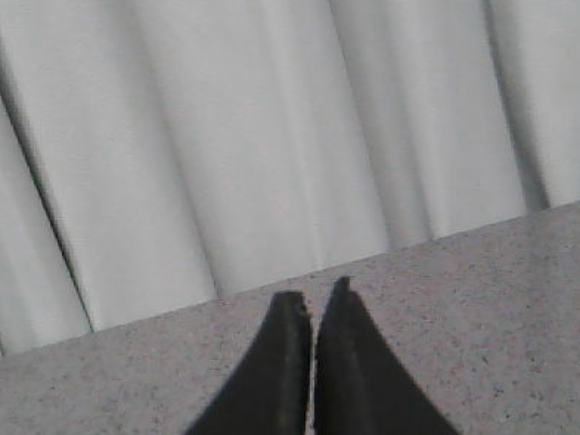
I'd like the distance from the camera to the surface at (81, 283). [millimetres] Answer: 616
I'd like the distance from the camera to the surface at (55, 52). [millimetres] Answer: 544
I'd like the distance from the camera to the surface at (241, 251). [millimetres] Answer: 659
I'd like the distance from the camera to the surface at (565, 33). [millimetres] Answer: 611
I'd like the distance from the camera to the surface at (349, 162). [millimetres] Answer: 614
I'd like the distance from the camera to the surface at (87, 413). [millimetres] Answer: 523
